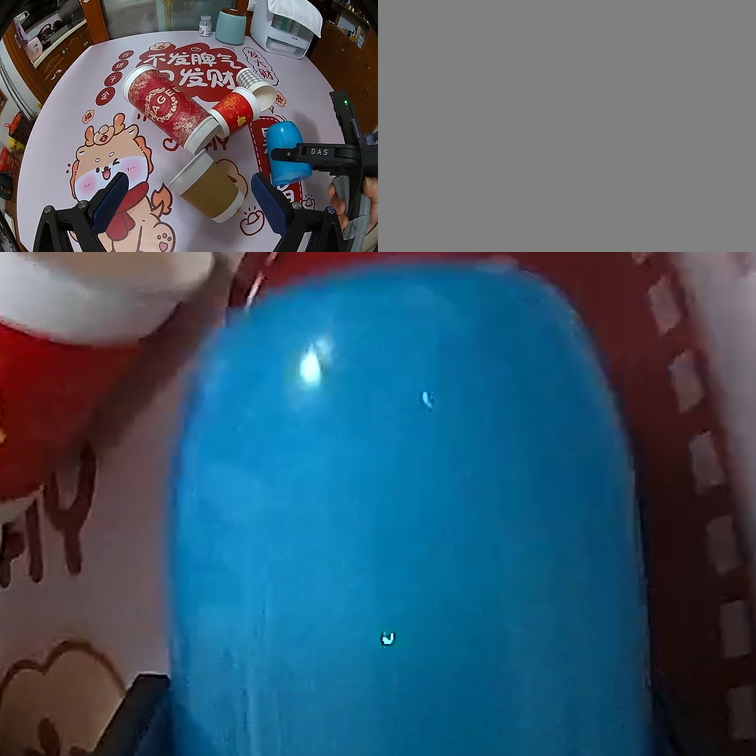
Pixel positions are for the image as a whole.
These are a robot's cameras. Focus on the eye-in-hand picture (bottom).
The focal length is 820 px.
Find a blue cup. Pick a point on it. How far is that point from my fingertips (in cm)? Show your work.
Where the fingertips would meet: pixel (413, 721), depth ≈ 12.9 cm
Blue cup: pixel (408, 673), depth ≈ 8.4 cm
Forward = object depth − fingertip depth = 8.4 − 12.9 = -4.5 cm
Right of the fingertips ≈ -0.1 cm
Down from the fingertips ≈ -1.8 cm
Total distance = √(forward² + right² + down²) = √((-4.5)² + (-0.1)² + (-1.8)²) = 4.8 cm
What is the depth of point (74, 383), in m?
0.15
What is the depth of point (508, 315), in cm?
9.3
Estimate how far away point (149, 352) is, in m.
0.18
